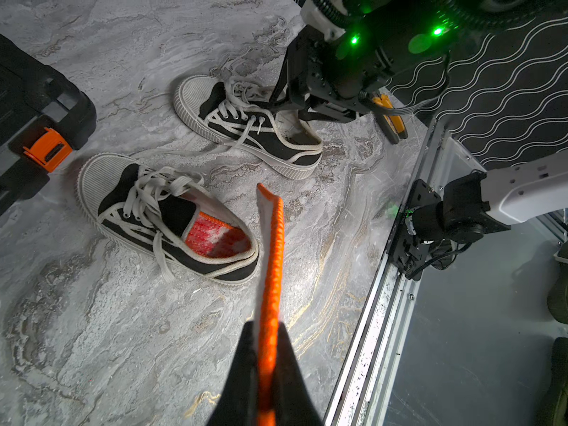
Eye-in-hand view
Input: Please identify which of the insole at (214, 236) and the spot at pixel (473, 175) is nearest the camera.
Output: The insole at (214, 236)
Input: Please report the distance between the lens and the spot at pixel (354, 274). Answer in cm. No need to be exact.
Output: 42 cm
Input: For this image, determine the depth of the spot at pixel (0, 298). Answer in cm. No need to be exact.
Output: 23 cm
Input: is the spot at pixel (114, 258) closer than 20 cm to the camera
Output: No
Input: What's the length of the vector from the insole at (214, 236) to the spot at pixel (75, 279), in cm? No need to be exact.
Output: 17 cm
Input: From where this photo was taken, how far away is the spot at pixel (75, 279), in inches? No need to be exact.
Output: 10 in
